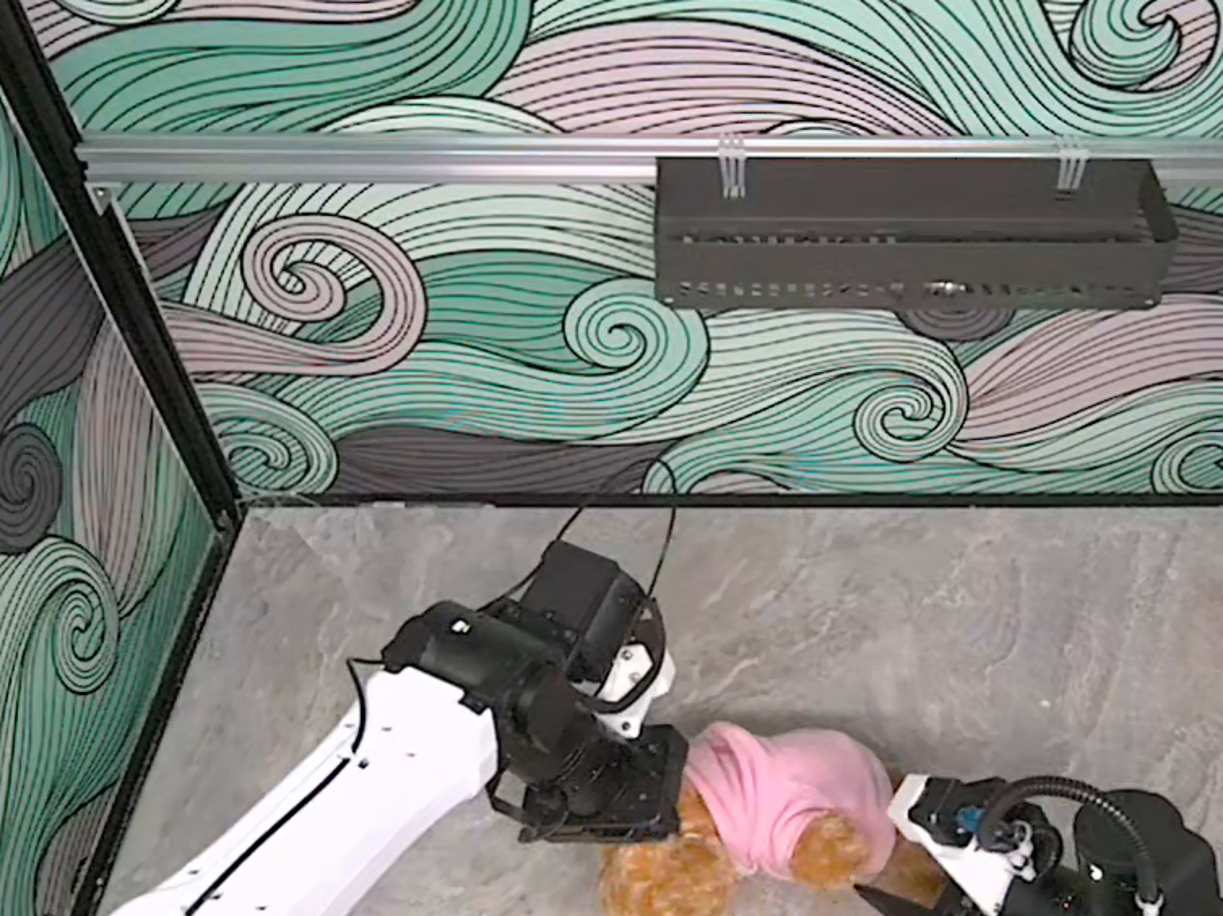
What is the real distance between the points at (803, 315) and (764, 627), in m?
0.294
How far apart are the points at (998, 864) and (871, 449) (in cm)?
64.0
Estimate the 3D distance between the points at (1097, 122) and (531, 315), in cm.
52.3
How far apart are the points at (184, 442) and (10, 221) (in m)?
0.295
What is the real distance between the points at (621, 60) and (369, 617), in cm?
55.6
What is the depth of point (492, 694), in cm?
55.6
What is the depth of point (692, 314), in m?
1.113
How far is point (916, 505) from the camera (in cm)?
123.3
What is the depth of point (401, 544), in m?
1.206
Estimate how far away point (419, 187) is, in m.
1.012
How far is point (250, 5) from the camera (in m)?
0.886
